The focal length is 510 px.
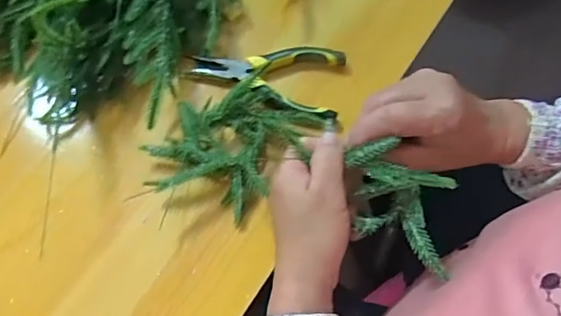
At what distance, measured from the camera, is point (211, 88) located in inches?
19.91

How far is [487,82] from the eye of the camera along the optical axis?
1253mm

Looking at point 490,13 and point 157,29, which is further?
point 490,13

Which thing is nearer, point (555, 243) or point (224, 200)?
point (555, 243)

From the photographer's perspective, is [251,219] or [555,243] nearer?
[555,243]

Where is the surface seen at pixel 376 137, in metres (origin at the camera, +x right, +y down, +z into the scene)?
(0.067, -0.014, 0.360)

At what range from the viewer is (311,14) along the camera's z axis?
0.584 meters

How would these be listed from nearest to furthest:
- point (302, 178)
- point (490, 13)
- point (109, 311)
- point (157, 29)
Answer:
point (302, 178) → point (109, 311) → point (157, 29) → point (490, 13)

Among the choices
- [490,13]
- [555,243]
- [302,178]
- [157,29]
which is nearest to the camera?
[555,243]

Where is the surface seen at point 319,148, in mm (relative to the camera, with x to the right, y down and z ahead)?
(28, -6, 365)

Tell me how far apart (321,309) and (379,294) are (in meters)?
0.345

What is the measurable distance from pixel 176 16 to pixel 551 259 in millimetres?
381

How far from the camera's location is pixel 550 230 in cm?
31.6

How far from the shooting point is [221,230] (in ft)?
1.464

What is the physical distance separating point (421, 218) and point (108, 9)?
0.331 metres

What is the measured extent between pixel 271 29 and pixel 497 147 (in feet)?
1.002

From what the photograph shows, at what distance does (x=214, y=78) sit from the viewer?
49.9 centimetres

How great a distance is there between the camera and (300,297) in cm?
32.5

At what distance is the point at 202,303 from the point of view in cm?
43.0

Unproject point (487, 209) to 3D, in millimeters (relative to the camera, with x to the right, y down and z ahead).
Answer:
(192, 48, 477)

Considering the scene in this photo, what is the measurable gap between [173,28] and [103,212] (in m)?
0.181

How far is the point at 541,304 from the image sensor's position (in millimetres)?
264

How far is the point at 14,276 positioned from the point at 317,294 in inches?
10.41
